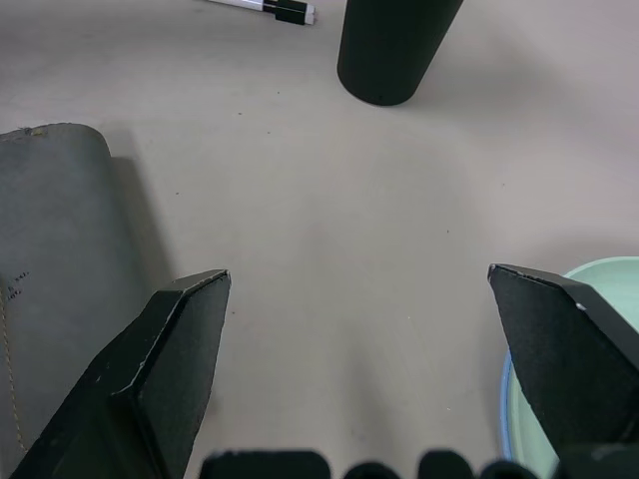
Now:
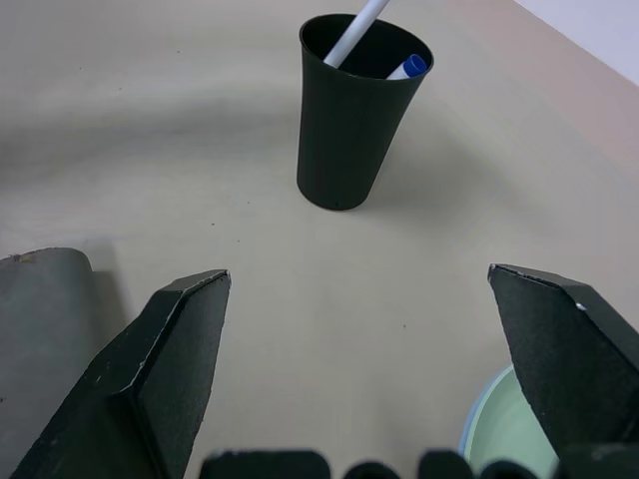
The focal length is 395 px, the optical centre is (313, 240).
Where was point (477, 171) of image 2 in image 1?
[538, 75]
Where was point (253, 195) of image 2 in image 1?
[286, 84]
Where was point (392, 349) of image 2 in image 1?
[436, 257]
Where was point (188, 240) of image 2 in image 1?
[214, 129]
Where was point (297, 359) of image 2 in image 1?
[333, 260]
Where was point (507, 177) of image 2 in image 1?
[571, 84]
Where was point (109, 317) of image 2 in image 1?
[130, 204]
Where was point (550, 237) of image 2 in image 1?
[614, 153]
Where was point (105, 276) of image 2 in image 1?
[125, 162]
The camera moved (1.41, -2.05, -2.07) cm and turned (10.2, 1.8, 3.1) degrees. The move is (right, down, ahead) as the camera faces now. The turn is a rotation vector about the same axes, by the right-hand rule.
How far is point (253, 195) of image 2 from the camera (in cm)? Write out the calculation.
Match in image 1: (286, 84)
Lens distortion: small
Corrected for the turn = (286, 84) rotated by (-10.2, -1.8, -3.1) degrees = (269, 162)
Shift in y = 162 - 195 = -33 px
Pixels from centre = 162 - 240 = -78 px
Depth = (focal length * move down - pixels from centre * move ahead) / shift = (395 * (-2.05) - (-78) * (-2.07)) / (-33) = (-809.75 - 161.46) / (-33) = -971.21 / (-33) = 29.4 cm
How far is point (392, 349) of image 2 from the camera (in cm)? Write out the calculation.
Match in image 1: (436, 257)
Lens distortion: small
Corrected for the turn = (436, 257) rotated by (-10.2, -1.8, -3.1) degrees = (428, 322)
Shift in x = 428 - 392 = 36 px
Pixels from centre = 428 - 313 = 115 px
Depth = (focal length * move right - pixels from centre * move ahead) / shift = (395 * 1.41 - 115 * (-2.07)) / 36 = (556.95 - (-238.05)) / 36 = 795 / 36 = 22.1 cm
